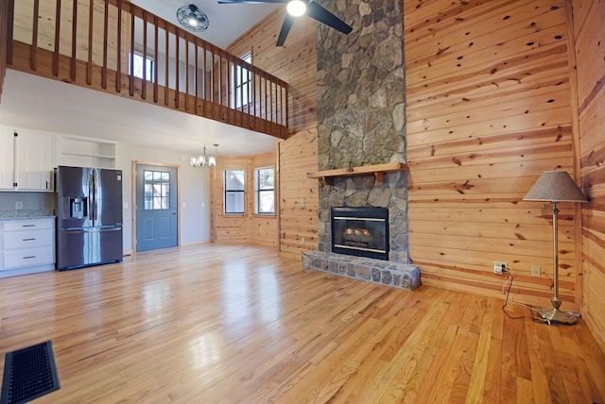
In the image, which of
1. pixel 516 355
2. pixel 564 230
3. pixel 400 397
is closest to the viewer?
pixel 400 397

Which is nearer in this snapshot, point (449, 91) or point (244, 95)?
point (449, 91)

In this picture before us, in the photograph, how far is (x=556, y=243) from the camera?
2.35 m

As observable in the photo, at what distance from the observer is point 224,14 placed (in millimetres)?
5902

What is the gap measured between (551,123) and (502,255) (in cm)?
144

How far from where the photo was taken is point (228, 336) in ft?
7.02

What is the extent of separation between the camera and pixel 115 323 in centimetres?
238

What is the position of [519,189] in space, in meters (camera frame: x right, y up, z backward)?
(2.32, 0.14, -2.76)

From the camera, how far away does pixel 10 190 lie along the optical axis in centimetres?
412

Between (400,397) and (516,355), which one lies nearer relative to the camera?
(400,397)

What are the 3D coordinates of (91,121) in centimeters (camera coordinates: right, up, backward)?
(-329, 126, -400)

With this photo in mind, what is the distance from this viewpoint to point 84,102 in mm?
3287

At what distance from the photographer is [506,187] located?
9.29ft

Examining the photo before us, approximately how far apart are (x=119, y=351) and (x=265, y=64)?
19.5ft

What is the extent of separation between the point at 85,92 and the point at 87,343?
2.74 m

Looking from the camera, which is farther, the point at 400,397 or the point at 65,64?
the point at 65,64

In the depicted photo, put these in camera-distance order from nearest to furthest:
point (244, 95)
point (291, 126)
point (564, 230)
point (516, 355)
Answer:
point (516, 355), point (564, 230), point (291, 126), point (244, 95)

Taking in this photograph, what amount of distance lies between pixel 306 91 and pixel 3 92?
413 centimetres

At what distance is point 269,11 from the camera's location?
5879mm

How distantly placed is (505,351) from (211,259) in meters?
4.55

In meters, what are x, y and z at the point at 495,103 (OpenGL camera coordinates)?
(2.17, 1.11, -2.88)

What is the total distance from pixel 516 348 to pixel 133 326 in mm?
3159

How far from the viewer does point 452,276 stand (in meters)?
3.19
